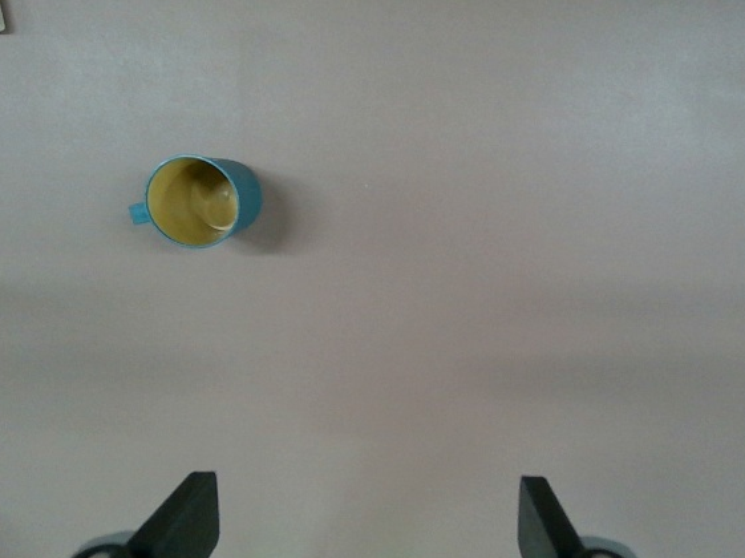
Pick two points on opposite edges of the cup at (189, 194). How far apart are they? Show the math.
True size ≈ 9.4 cm
Edge pixels: (151, 176), (249, 222)
Apparent size = √((249 - 151)² + (222 - 176)²) = 108 px
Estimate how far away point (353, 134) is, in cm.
52.5
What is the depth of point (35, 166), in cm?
52.6
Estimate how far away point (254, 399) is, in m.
0.600
